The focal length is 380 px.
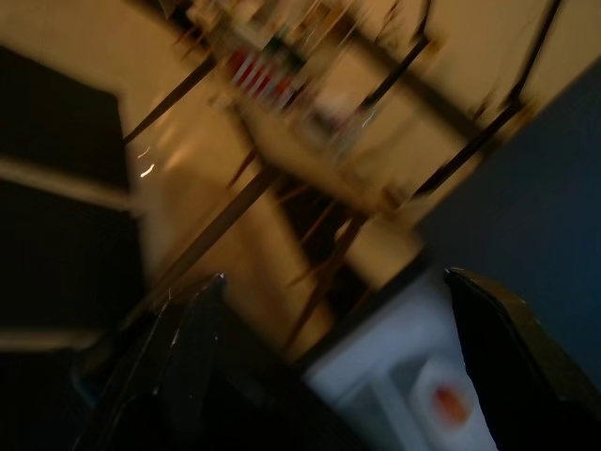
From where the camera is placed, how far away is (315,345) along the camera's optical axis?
549 millimetres

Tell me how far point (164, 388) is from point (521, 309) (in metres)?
0.075

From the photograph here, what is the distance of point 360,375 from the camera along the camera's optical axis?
23.66 inches

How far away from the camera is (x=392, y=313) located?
1.637ft

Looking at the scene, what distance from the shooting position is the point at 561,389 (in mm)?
65

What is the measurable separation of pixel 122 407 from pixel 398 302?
0.468 meters

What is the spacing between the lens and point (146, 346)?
0.073 metres

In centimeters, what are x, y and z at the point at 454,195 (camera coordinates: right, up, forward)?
(14.8, 2.4, 36.7)

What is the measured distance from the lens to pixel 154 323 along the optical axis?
82 mm

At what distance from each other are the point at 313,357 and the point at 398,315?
13.9 cm

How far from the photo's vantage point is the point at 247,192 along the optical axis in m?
1.061

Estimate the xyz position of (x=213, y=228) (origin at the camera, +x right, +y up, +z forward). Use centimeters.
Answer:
(-24.6, -2.2, 107.7)

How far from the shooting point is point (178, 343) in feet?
0.253

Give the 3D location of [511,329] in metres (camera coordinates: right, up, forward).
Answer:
(0.043, -0.022, 0.078)

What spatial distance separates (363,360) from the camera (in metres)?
0.564
